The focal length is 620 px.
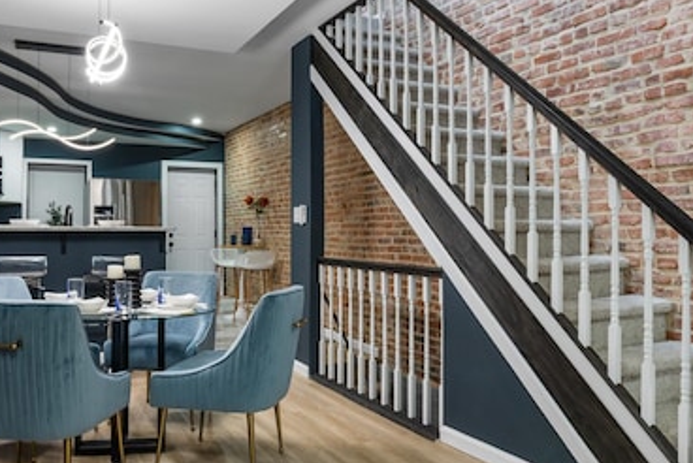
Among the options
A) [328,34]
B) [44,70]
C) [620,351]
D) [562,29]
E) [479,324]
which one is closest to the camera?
[620,351]

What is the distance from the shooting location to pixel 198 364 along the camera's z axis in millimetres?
3135

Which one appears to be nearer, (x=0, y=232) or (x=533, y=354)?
(x=533, y=354)

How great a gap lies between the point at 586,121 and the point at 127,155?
767 cm

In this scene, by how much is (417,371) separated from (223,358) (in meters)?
2.47

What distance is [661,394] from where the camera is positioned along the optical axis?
9.00ft

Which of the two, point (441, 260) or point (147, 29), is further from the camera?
point (147, 29)

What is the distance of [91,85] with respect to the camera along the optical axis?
6.63 meters

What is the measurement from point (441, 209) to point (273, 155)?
4836 millimetres

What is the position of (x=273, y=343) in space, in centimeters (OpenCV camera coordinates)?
(-33, 50, 279)

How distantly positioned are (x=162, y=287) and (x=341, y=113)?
1.71 m

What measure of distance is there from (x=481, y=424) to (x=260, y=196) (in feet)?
18.9

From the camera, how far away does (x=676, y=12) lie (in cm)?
321

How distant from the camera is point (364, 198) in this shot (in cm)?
568

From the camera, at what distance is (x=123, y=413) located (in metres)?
3.22

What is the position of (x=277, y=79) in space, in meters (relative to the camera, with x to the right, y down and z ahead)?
(-0.73, -1.58, 6.44)

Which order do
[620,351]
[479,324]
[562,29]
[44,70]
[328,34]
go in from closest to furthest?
[620,351]
[479,324]
[562,29]
[328,34]
[44,70]

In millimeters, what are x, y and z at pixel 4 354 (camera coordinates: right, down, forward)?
(-1278, 461, 2260)

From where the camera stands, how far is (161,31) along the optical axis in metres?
4.47

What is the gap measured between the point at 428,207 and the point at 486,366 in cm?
92

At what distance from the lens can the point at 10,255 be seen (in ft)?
16.1

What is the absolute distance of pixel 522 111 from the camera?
165 inches

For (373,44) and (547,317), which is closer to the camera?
(547,317)
